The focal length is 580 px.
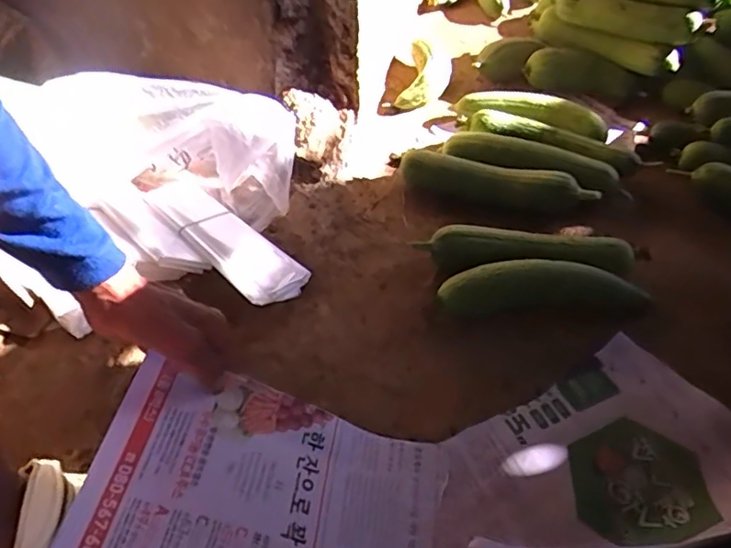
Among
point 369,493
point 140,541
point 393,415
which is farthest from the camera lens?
point 393,415

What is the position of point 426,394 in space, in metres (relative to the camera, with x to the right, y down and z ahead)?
(0.058, 0.114, 0.548)

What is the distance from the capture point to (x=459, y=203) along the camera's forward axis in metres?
0.724

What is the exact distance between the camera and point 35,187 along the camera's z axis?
38.1 cm

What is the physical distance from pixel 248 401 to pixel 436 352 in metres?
0.192

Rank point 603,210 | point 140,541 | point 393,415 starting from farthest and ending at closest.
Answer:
point 603,210, point 393,415, point 140,541

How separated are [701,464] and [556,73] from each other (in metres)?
0.615

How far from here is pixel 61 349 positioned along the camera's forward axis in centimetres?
58.2

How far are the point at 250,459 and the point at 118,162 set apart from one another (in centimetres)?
43.1

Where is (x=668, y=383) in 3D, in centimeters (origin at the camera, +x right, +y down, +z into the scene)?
(28.2, 10.2, 54.4)

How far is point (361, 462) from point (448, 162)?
1.290 feet

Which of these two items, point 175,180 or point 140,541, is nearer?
point 140,541

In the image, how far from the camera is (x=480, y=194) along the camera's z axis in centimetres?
71.7

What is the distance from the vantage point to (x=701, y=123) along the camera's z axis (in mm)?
775

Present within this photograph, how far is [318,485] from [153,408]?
14.4 cm

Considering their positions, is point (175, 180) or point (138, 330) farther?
point (175, 180)

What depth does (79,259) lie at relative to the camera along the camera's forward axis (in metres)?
0.403

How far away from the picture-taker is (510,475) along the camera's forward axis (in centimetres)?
49.6

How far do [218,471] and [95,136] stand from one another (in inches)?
17.93

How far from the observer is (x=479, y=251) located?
61.8cm

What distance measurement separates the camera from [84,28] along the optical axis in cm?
77.9

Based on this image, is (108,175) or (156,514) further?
(108,175)

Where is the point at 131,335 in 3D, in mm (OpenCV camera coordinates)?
(-173, 46, 428)
